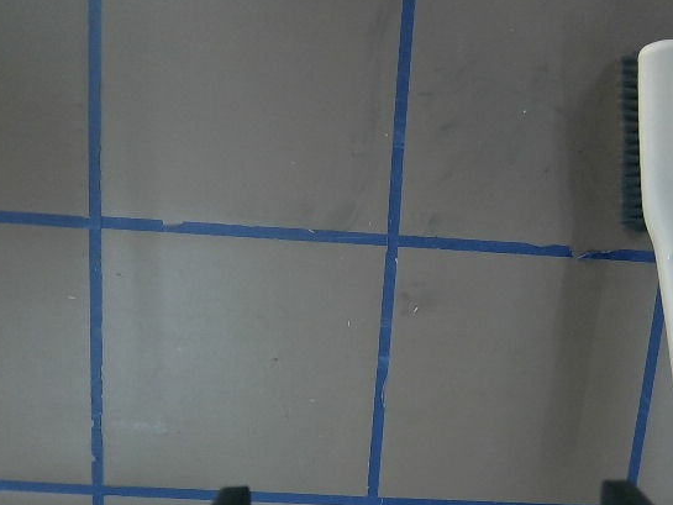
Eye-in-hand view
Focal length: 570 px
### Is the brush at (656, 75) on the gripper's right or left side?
right

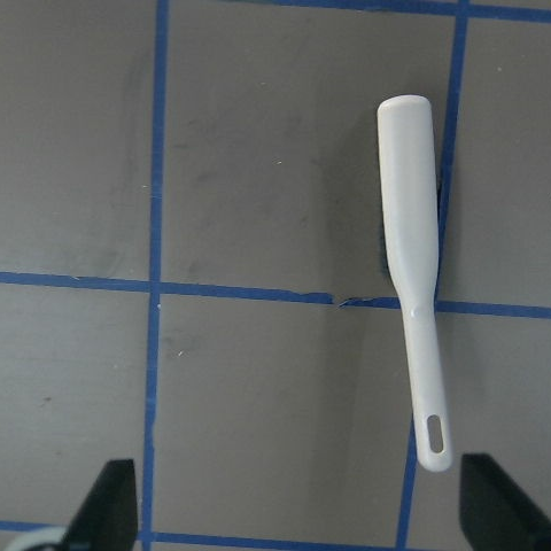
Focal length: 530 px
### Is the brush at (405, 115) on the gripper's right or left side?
right

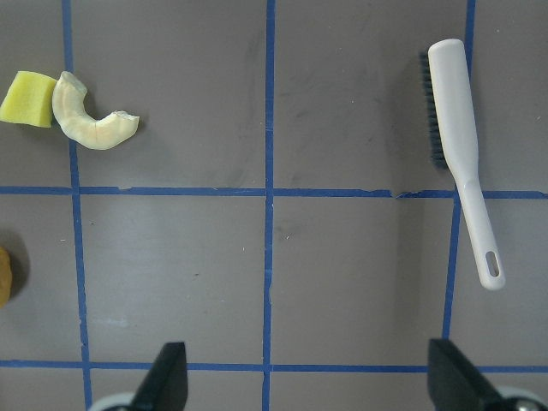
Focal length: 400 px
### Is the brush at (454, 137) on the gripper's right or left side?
right

